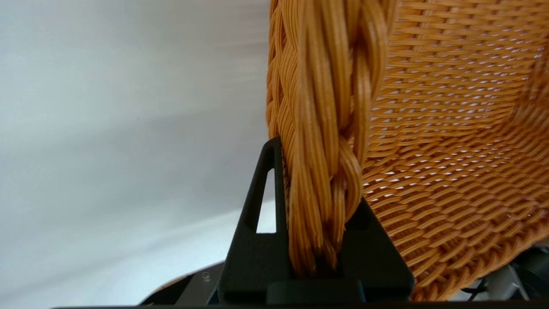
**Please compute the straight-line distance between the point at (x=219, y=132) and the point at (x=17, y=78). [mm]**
115 mm

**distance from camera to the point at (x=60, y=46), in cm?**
14.3 cm

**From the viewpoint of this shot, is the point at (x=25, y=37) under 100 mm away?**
No

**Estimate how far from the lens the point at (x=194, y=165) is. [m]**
0.217 m

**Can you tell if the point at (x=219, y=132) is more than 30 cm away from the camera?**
No

